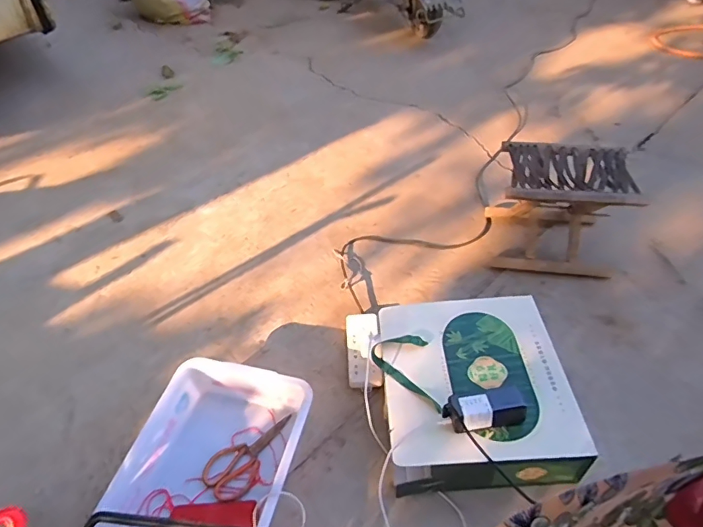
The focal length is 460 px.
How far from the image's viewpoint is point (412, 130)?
6.018ft

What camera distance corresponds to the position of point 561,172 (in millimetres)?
1200

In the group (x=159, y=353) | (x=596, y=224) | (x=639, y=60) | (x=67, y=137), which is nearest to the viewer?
(x=159, y=353)

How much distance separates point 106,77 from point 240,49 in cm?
65.5

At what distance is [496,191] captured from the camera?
149.6 cm

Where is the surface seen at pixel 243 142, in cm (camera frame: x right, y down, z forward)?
(-42.6, -47.6, 183.4)

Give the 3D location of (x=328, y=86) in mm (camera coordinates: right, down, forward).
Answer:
(-108, -818, 2143)

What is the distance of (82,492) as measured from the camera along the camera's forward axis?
92.7 cm

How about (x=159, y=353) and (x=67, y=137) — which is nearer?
(x=159, y=353)

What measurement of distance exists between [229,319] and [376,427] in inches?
19.56

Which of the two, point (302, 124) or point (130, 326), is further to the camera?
point (302, 124)

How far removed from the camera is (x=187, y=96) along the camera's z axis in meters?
2.057

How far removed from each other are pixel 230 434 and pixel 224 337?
0.745 ft

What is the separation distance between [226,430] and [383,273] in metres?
0.583

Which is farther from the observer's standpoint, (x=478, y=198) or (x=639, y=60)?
(x=639, y=60)

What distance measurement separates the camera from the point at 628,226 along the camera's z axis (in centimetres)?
137.0

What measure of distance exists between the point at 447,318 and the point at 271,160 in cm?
104.3

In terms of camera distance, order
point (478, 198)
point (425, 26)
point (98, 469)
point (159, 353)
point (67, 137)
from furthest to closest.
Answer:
point (425, 26), point (67, 137), point (478, 198), point (159, 353), point (98, 469)

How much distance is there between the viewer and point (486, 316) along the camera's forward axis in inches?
40.79

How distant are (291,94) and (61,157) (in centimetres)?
96.4

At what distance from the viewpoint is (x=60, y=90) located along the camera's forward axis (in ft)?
7.225

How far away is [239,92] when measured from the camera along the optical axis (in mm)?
2086

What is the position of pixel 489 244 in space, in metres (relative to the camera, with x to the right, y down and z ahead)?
(0.407, -0.058, 1.374)
